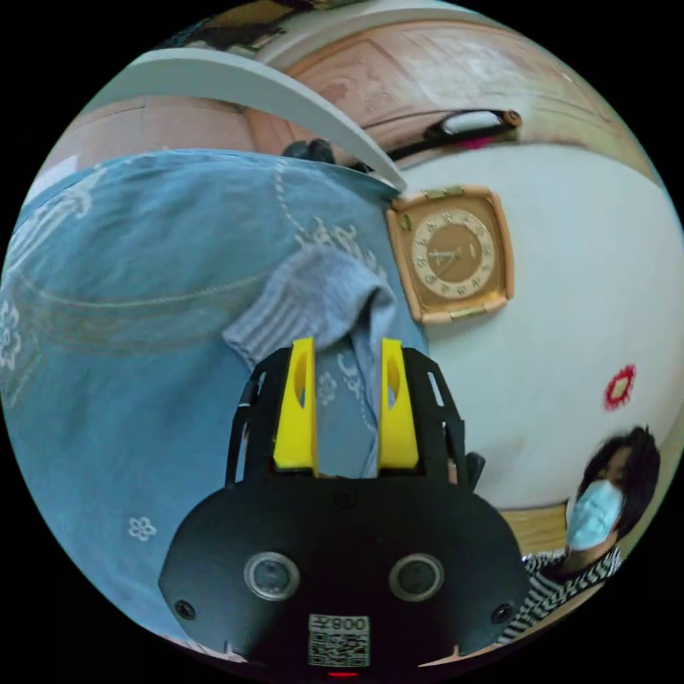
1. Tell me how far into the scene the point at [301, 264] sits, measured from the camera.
About 23.8 centimeters.
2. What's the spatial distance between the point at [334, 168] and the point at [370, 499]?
It's about 48.7 centimeters.
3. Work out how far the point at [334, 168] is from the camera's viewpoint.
About 31.1 centimeters from the camera.
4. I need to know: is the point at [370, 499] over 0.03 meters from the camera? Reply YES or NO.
YES.
